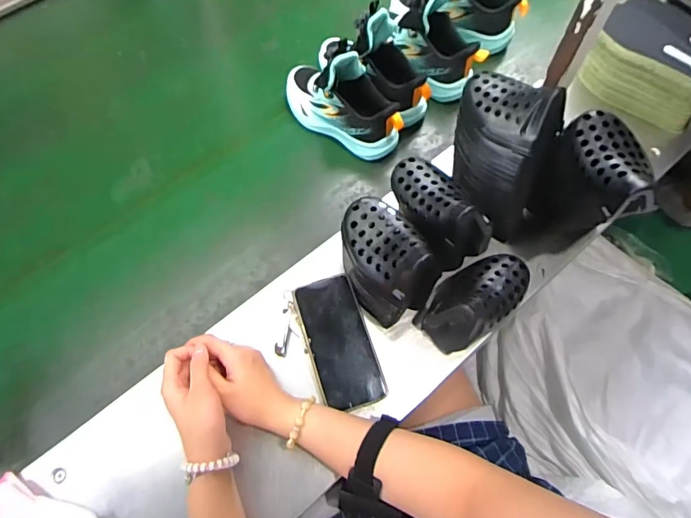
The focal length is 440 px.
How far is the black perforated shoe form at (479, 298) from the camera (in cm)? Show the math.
Opposite edges: (519, 258), (433, 343)
Actual size parallel to the image plane ~ 14.5 cm
Size in the image = sqrt((519 - 433)**2 + (343 - 258)**2) = 121 px
Depth = focal length * actual size / size in the image = 440 * 14.5 / 121 = 52.7 cm
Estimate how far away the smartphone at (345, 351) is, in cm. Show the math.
Opposite edges: (316, 281), (359, 408)
Actual size parallel to the image plane ~ 16.1 cm
Size in the image = sqrt((359 - 316)**2 + (408 - 281)**2) = 134 px
Depth = focal length * actual size / size in the image = 440 * 16.1 / 134 = 52.9 cm
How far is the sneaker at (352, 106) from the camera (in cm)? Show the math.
Opposite edges: (300, 64), (376, 160)
Actual size parallel to the image plane ~ 18.4 cm
Size in the image = sqrt((376 - 300)**2 + (160 - 64)**2) = 122 px
Depth = focal length * actual size / size in the image = 440 * 18.4 / 122 = 66.4 cm
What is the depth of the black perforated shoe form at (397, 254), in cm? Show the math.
Opposite edges: (351, 202), (419, 308)
Actual size parallel to the image plane ~ 14.7 cm
Size in the image = sqrt((419 - 351)**2 + (308 - 202)**2) = 126 px
Depth = focal length * actual size / size in the image = 440 * 14.7 / 126 = 51.3 cm
